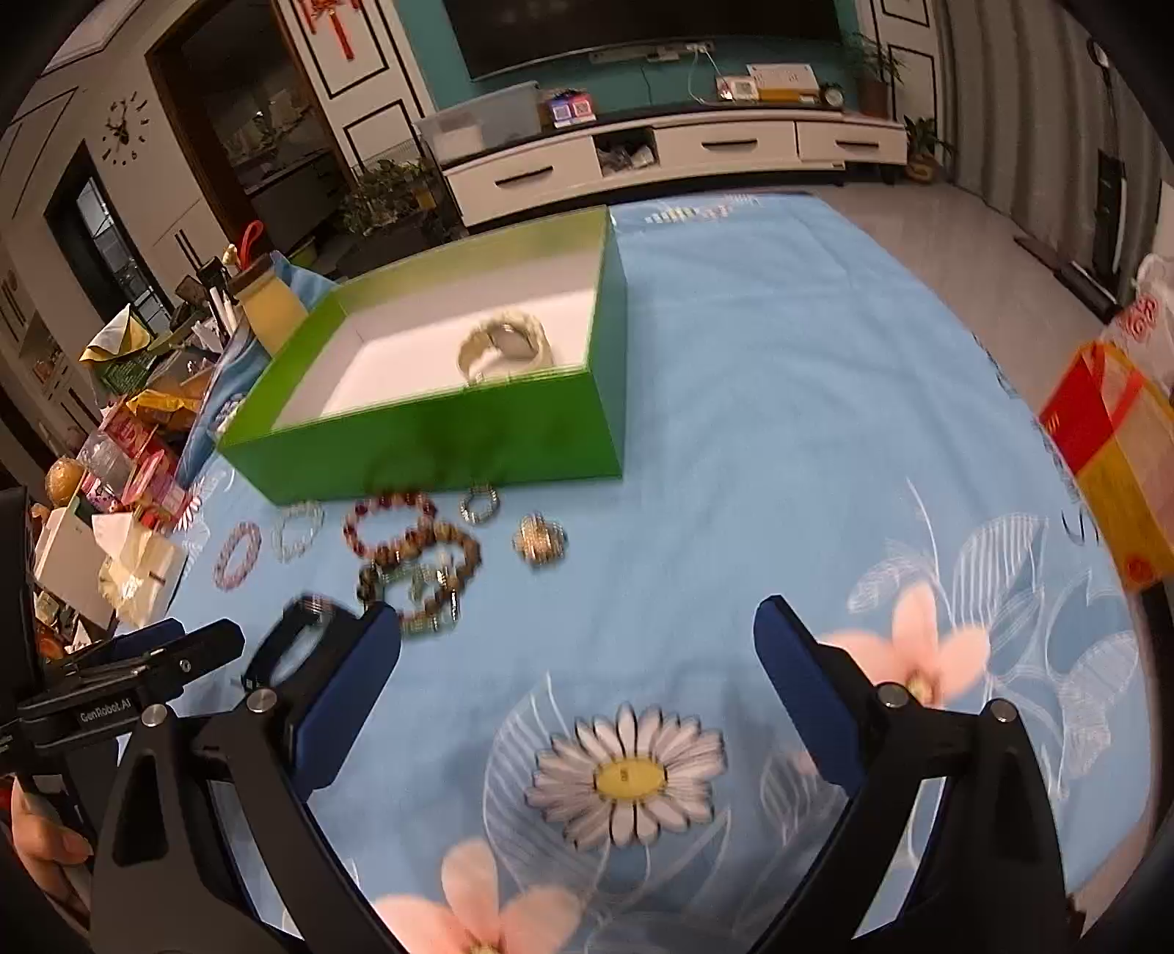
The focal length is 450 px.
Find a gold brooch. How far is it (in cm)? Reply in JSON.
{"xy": [540, 541], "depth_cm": 20.7}
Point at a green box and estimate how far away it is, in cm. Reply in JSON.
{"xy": [556, 422], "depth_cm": 20.2}
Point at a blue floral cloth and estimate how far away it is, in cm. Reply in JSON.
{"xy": [596, 746], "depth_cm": 15.4}
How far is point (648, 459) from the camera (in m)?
0.24
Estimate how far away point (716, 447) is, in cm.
23.0
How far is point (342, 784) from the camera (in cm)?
15.8
